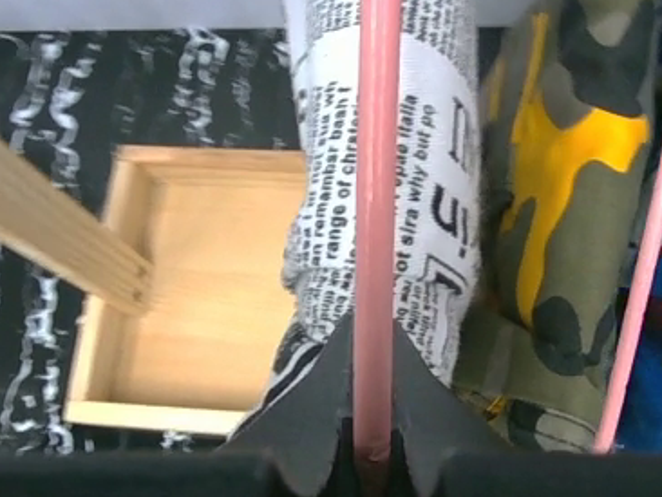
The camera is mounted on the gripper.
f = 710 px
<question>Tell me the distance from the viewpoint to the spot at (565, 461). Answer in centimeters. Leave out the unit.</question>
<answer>3.3</answer>
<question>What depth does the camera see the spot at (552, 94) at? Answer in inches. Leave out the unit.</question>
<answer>11.2</answer>
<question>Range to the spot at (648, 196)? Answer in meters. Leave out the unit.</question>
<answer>0.264</answer>
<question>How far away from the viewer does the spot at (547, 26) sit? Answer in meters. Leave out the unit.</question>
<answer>0.314</answer>
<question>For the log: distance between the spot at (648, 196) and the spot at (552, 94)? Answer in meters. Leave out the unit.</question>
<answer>0.057</answer>
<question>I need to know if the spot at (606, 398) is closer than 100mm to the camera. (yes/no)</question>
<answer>no</answer>
